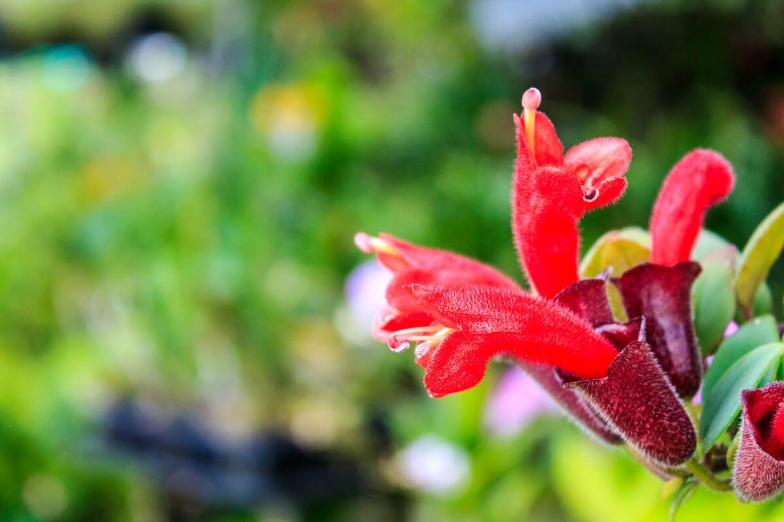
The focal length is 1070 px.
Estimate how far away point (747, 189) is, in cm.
56.6
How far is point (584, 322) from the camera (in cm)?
15.7
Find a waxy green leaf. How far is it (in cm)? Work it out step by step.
Pixel: (714, 297)
Edges: (705, 354), (722, 246)
Size in the image = sqrt((722 - 705)^2 + (354 - 246)^2) = 109 px
Actual size ≈ 1.8 cm
Depth = focal length * actual size / size in the image = 1070 * 1.8 / 109 = 17.7 cm
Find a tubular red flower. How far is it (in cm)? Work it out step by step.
Pixel: (506, 336)
Edges: (423, 307), (614, 348)
Size in the image = sqrt((614 - 423)^2 + (348 - 307)^2) = 195 px
Actual size ≈ 2.8 cm
Depth = focal length * actual size / size in the image = 1070 * 2.8 / 195 = 15.4 cm
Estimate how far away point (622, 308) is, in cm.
17.0
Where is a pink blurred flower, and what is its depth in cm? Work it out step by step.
Pixel: (515, 403)
Edges: (489, 431), (536, 381)
Size in the image = sqrt((536 - 489)^2 + (431 - 381)^2) = 69 px
Actual size ≈ 2.7 cm
Depth = focal length * actual size / size in the image = 1070 * 2.7 / 69 = 41.9 cm
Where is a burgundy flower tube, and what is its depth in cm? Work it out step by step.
Pixel: (666, 318)
Edges: (647, 263), (693, 395)
Size in the image = sqrt((693 - 647)^2 + (395 - 263)^2) = 140 px
Actual size ≈ 2.1 cm
Depth = focal length * actual size / size in the image = 1070 * 2.1 / 140 = 16.1 cm
